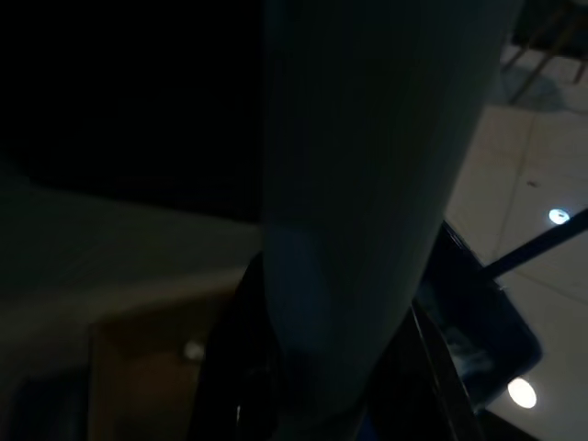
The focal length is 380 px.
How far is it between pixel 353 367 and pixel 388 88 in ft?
0.15

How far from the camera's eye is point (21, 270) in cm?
87.4

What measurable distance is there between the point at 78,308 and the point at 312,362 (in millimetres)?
920

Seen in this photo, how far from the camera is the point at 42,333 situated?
0.80m

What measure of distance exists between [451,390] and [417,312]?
14mm

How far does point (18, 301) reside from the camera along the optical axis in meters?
0.83

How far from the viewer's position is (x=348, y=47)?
1.72 inches

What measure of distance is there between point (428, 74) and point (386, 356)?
1.85 inches

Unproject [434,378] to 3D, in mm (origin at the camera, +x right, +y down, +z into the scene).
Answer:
(23, 27, 62)

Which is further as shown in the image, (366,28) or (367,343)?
(367,343)

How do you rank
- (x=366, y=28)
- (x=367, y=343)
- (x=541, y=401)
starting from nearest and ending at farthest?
(x=366, y=28)
(x=367, y=343)
(x=541, y=401)

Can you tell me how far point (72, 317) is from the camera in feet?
2.68

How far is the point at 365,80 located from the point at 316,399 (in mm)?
58

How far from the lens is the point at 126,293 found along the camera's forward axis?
2.798 feet

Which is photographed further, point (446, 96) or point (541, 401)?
point (541, 401)

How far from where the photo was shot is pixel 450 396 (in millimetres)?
60

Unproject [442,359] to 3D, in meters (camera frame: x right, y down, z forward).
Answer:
(0.026, 0.024, 0.064)

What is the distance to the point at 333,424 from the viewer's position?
0.250ft

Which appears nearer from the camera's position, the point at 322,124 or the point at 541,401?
the point at 322,124

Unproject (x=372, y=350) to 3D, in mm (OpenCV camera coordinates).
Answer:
(13, 23, 64)

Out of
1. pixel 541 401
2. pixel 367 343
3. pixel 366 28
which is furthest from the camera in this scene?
pixel 541 401

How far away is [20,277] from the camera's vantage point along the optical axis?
864mm
